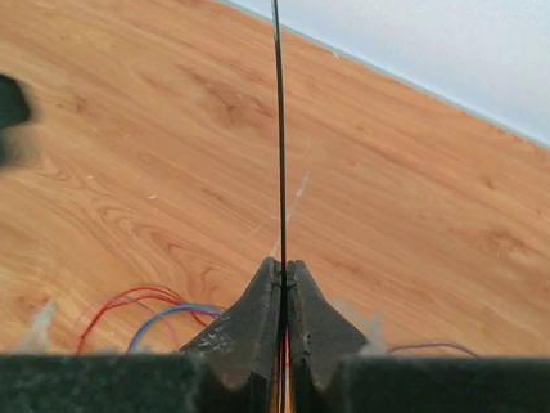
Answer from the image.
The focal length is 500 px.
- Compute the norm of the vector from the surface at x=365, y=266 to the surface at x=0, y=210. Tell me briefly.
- Around 0.334 m, point to point.
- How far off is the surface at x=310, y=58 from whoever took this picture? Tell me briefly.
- It's roughly 0.608 m from the lens.
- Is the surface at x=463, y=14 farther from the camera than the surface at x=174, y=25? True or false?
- False
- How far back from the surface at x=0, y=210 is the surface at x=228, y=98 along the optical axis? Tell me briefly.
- 0.105 m behind.
